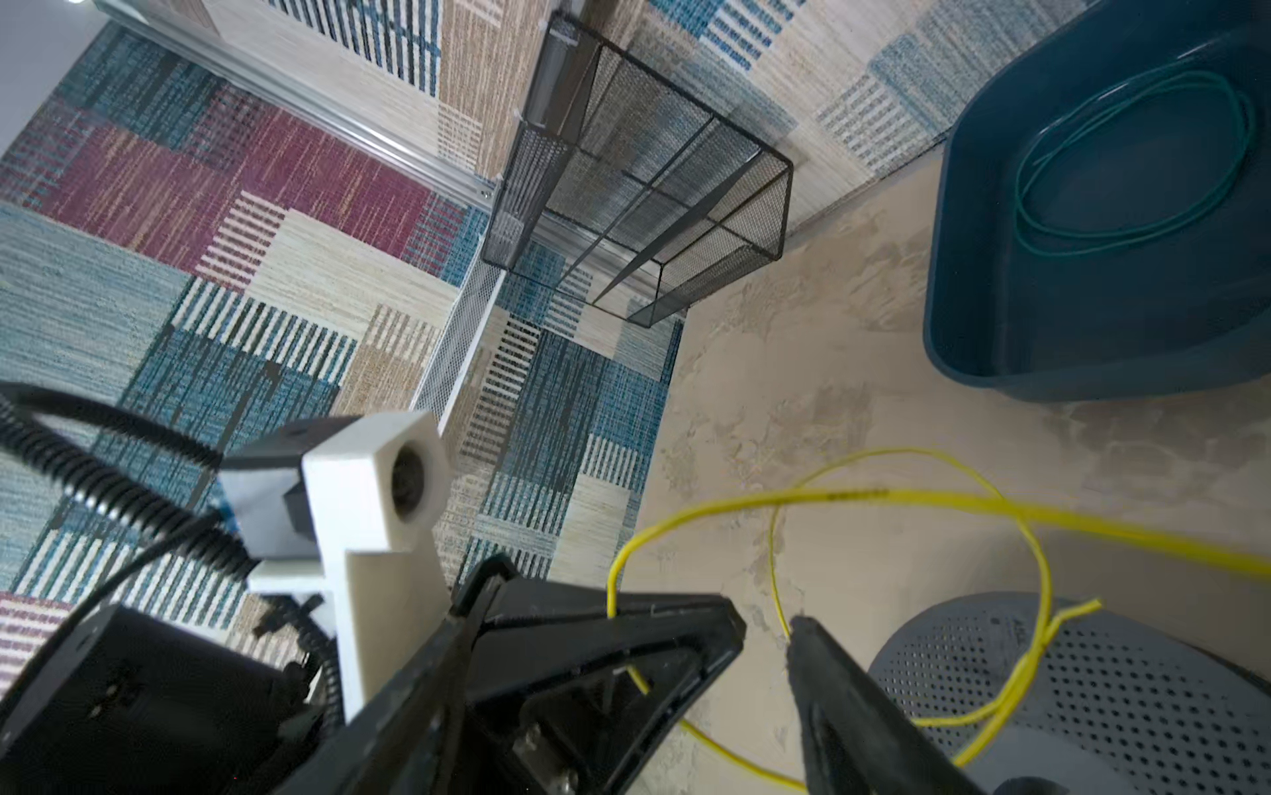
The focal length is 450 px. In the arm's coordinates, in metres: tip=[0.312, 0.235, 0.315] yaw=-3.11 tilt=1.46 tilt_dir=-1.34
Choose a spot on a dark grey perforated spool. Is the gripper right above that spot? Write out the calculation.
Dark grey perforated spool: at (1136, 716)
Where the gripper would land: (1150, 780)
Error right in the image ≈ 0.010 m (measured parallel to the ground, though from here the point appears left of the landing spot)
Error up in the image ≈ 0.018 m
Image right, in the arm's axes = (cos(yaw), sin(yaw)) = (cos(-3.11), sin(-3.11)) = (-1.000, -0.032)
Image up, in the arm's axes = (-sin(yaw), cos(yaw)) = (0.032, -1.000)
Move = error right × image right + error up × image up = 0.010 × (-1.000, -0.032) + 0.018 × (0.032, -1.000) = (-0.009, -0.018) m
Goal = tip + move = (0.312, 0.235) + (-0.009, -0.018) = (0.303, 0.217) m
Length of the move = √((-0.009)² + (-0.018)²) = 0.02012 m
Lined up (within 0.02 m)? 0.02012 ≥ 0.02, so no
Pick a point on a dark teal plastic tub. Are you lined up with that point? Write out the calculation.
Dark teal plastic tub: at (1149, 318)
Where the gripper would land: (1150, 780)
Error right in the image ≈ 0.123 m
Error up in the image ≈ 0.188 m
Image right, in the arm's axes = (cos(yaw), sin(yaw)) = (cos(-3.11), sin(-3.11)) = (-1.000, -0.032)
Image up, in the arm's axes = (-sin(yaw), cos(yaw)) = (0.032, -1.000)
Move = error right × image right + error up × image up = 0.123 × (-1.000, -0.032) + 0.188 × (0.032, -1.000) = (-0.117, -0.192) m
Goal = tip + move = (0.312, 0.235) + (-0.117, -0.192) = (0.195, 0.043) m
Length of the move = √((-0.117)² + (-0.192)²) = 0.225 m
Lined up (within 0.02 m)? 0.225 ≥ 0.02, so no
